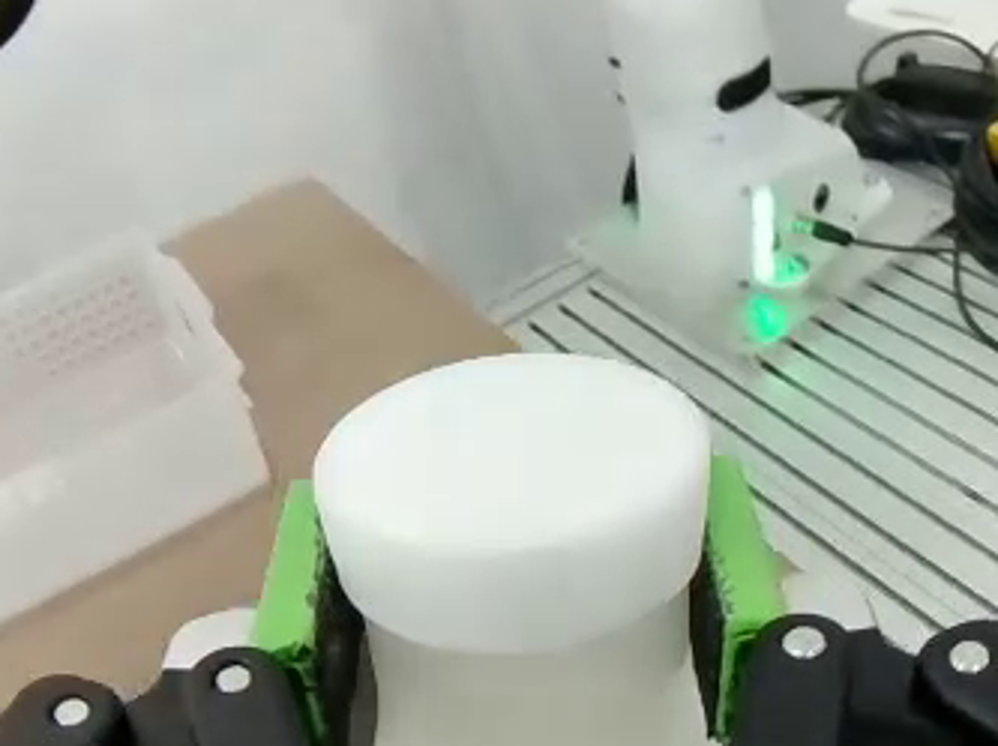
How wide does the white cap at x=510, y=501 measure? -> It's about 4.7 cm across.
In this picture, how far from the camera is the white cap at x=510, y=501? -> It's roughly 12.3 cm from the lens.
